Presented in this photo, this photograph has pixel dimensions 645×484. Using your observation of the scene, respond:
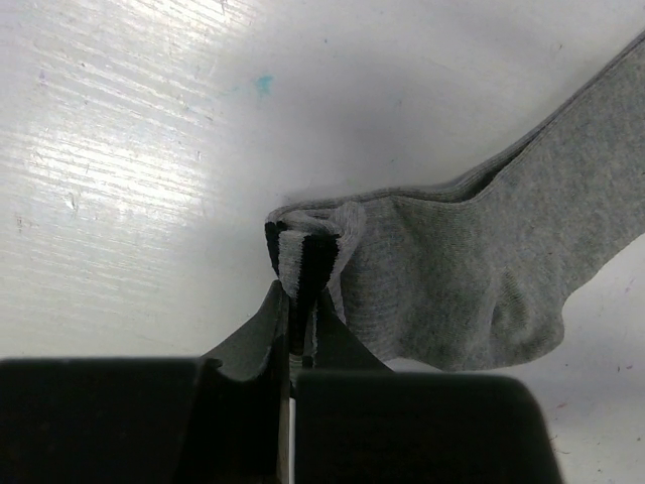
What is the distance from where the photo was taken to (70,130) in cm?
13.0

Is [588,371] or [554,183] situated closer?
[554,183]

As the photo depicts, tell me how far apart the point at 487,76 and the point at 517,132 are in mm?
26

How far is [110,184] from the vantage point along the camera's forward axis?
139 mm

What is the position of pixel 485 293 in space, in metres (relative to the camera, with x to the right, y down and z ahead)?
(0.074, 0.022, 0.178)

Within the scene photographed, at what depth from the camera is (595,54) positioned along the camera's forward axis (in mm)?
143

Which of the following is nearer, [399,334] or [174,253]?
[174,253]

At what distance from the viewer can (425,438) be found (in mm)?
30

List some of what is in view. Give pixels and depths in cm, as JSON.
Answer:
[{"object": "grey sock", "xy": [474, 282], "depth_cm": 17.4}]

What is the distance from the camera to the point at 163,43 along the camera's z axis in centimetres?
12.4

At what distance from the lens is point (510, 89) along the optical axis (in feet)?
0.472

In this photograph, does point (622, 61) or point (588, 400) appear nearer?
point (622, 61)

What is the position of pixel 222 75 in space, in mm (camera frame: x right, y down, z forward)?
(-33, -56, 130)

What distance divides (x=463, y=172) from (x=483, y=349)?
92 mm

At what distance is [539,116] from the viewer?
0.491ft

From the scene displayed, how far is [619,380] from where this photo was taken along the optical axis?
0.217 meters

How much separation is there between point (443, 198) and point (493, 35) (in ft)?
0.193

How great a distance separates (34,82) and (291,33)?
0.272ft
